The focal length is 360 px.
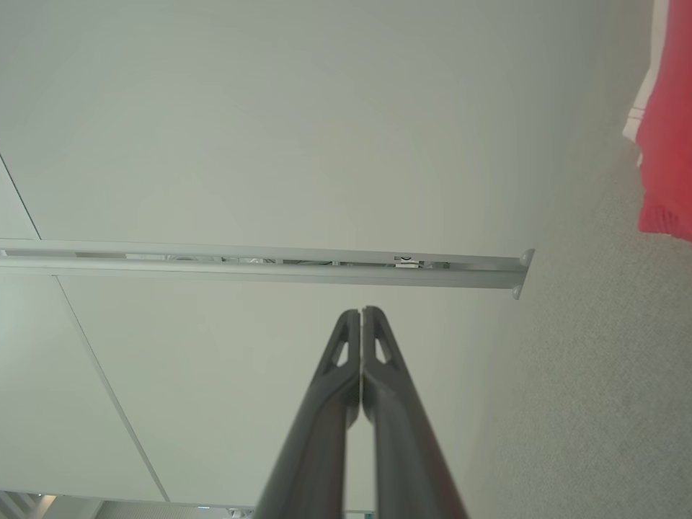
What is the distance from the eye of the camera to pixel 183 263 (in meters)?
0.585

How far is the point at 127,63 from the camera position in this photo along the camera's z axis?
45.8 centimetres

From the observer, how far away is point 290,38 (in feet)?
1.446

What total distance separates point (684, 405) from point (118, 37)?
2.095ft

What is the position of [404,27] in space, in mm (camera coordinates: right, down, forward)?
(67, -268, 428)

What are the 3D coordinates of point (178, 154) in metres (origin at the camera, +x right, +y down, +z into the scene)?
(-0.228, -0.141, 0.500)

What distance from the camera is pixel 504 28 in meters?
0.424

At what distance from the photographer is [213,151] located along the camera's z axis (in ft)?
1.634

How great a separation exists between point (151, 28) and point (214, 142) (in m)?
0.140

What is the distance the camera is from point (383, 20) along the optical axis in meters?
0.429

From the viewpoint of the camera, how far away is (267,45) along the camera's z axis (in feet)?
1.455

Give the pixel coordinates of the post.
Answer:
[256,262]

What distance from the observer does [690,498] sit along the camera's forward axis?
0.186 m
